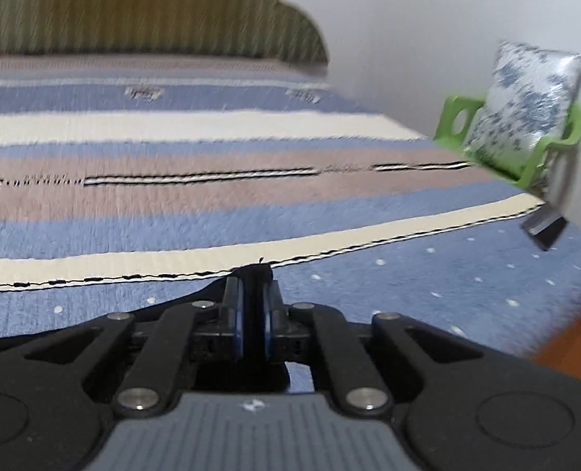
How far is the blue-patterned pillow near x=528, y=106 from where the picture was taken in cm?
approx. 119.8 cm
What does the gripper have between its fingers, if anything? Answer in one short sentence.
The gripper has a piece of black, cloth-like material between its fingers.
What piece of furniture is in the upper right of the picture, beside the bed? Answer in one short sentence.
It is a green chair with a patterned pillow on it.
The green chair near x=533, y=165 is how far from the camera in cm?
approx. 107.0 cm
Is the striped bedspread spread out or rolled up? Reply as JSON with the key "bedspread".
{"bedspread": "spread out"}
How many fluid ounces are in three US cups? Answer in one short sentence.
There are 24 US fluid ounces in three US cups.
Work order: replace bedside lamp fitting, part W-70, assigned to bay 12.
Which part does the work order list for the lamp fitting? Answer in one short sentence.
The work order lists part W-70.
